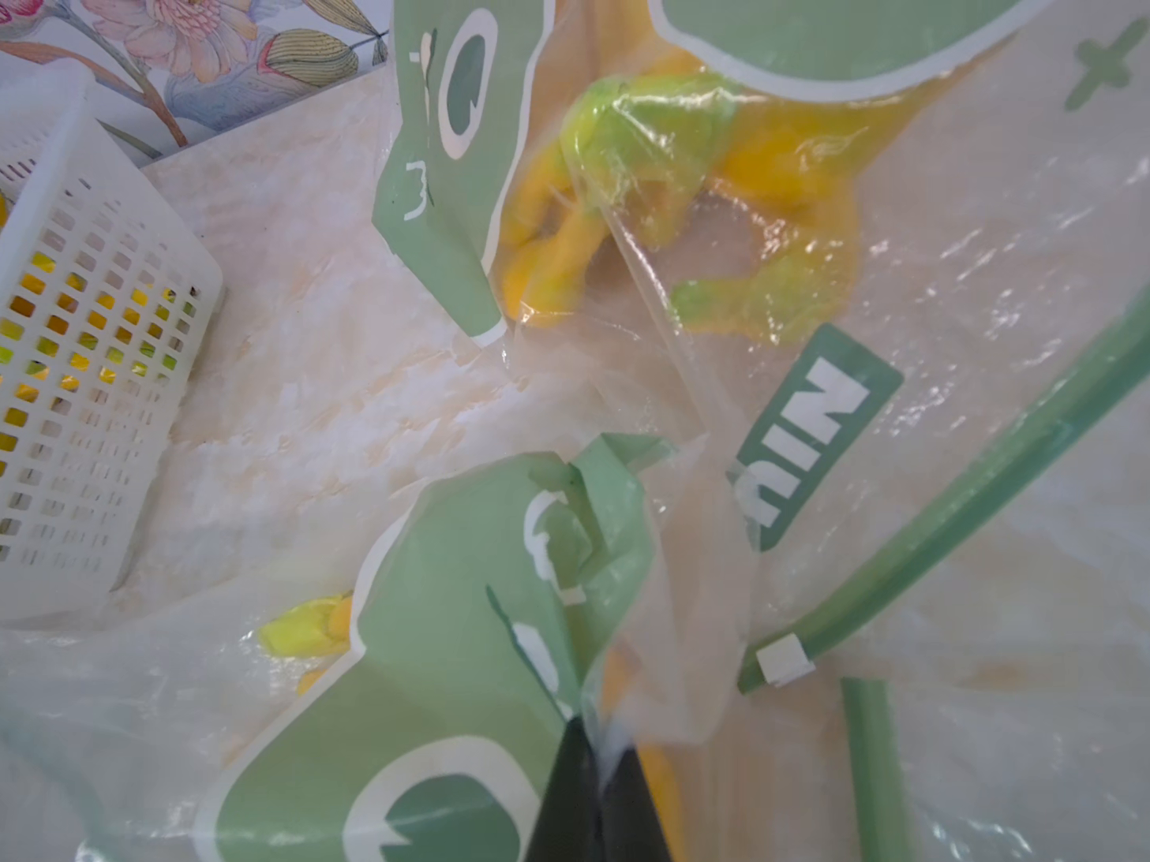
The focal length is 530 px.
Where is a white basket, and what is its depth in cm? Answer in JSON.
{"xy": [5, 498], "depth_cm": 22.4}
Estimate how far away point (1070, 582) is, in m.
0.16
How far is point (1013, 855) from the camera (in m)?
0.14
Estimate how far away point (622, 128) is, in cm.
13.9
